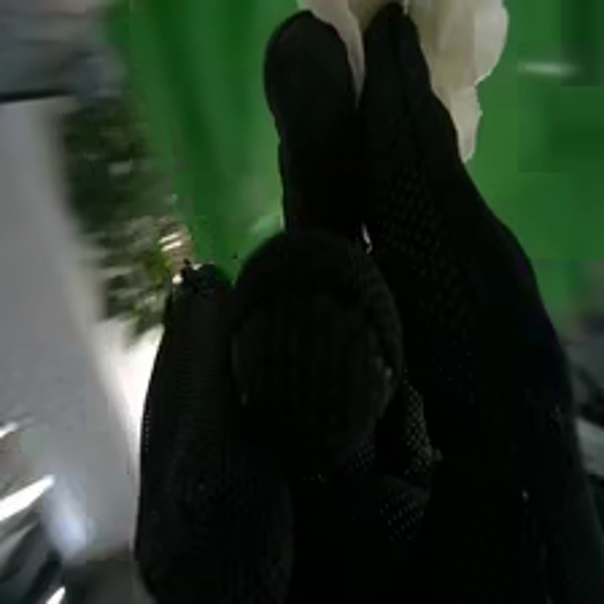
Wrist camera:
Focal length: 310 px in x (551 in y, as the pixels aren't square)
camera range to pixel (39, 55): 206 cm
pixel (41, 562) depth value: 305 cm
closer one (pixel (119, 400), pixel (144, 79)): pixel (144, 79)
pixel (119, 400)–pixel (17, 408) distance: 91 cm
